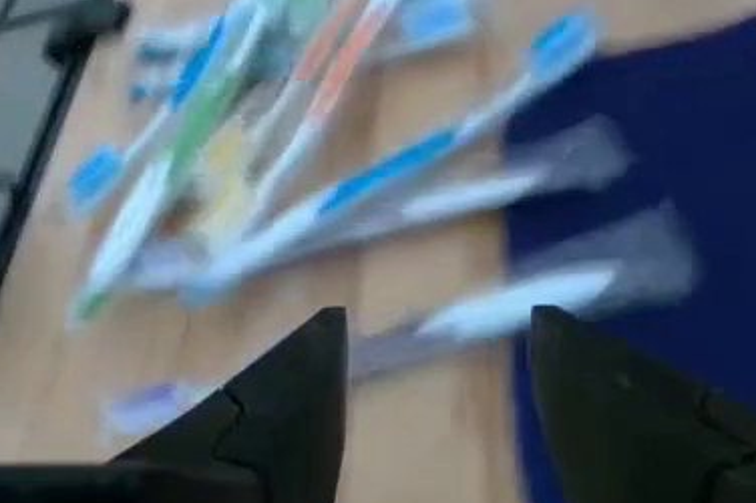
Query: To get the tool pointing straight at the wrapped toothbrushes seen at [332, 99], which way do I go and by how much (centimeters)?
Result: Left: 2.7 cm / up: 1.0 cm
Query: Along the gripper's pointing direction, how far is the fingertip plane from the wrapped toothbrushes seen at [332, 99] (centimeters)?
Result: Around 16.3 cm
